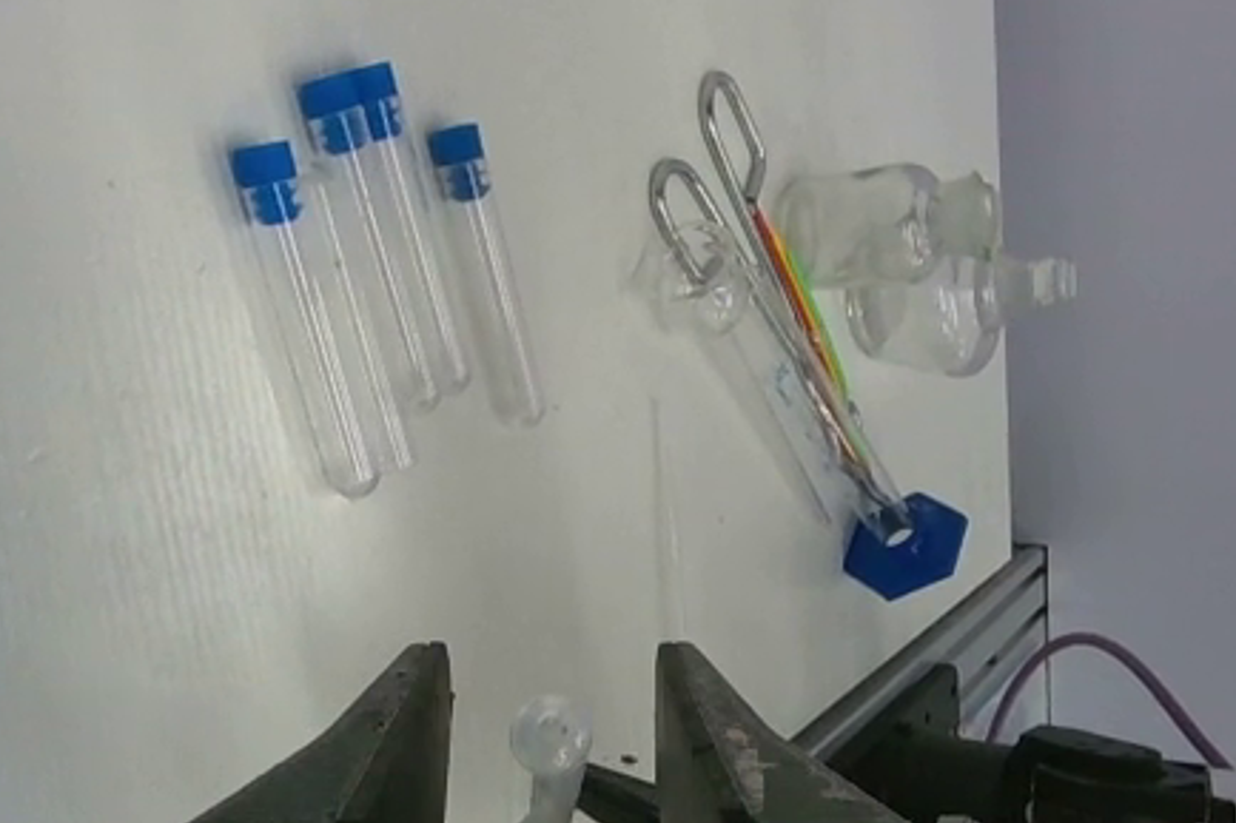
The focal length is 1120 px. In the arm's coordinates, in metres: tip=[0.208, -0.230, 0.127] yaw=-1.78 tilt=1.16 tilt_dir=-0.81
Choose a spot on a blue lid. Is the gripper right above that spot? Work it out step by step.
Blue lid: at (462, 140)
Where the gripper would land: (80, 615)
Offset right in the image ≈ 0.100 m
Offset up in the image ≈ 0.116 m
Image right, in the arm's axes = (cos(yaw), sin(yaw)) = (cos(-1.78), sin(-1.78)) = (-0.208, -0.978)
Image up, in the arm's axes = (-sin(yaw), cos(yaw)) = (0.978, -0.208)
Move = offset right × image right + offset up × image up = 0.100 × (-0.208, -0.978) + 0.116 × (0.978, -0.208) = (0.093, -0.122) m
Target = tip + move = (0.208, -0.230) + (0.093, -0.122) = (0.301, -0.352) m
Distance to move = √(0.093² + (-0.122)²) = 0.153 m
Lined up (within 0.02 m)? 0.153 ≥ 0.02, so no
